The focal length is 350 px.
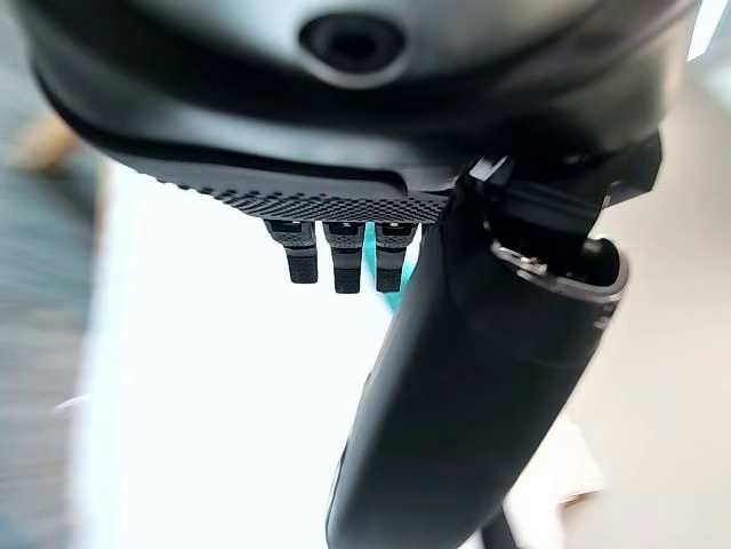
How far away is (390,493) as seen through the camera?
9.2cm

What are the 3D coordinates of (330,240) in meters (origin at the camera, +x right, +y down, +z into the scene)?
(-0.022, -0.020, 0.147)

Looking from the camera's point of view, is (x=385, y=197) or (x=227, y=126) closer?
(x=227, y=126)

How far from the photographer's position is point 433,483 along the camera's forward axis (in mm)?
87

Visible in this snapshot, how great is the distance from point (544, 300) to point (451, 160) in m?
0.030

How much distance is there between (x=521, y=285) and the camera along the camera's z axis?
0.063 m

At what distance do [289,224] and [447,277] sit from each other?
0.107m

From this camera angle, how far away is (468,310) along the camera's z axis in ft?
0.219

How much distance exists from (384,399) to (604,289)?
51mm

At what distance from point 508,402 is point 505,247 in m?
0.033

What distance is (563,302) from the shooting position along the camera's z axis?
0.064 metres

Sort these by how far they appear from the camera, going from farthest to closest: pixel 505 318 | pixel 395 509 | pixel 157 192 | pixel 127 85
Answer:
1. pixel 157 192
2. pixel 395 509
3. pixel 505 318
4. pixel 127 85

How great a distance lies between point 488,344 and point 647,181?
1.69 inches

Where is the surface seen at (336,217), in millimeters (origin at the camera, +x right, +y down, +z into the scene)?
(-12, -19, 91)

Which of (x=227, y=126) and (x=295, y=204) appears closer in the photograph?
(x=227, y=126)

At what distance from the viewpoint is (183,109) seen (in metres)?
0.048

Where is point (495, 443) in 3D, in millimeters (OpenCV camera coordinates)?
(26, 35, 78)

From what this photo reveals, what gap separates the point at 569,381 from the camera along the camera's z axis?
0.233 feet

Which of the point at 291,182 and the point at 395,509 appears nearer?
the point at 291,182

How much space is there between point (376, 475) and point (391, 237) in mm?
80

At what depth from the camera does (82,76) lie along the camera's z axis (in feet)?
0.149

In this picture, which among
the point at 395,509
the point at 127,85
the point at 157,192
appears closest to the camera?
the point at 127,85

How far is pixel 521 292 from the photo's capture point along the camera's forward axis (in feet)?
0.209
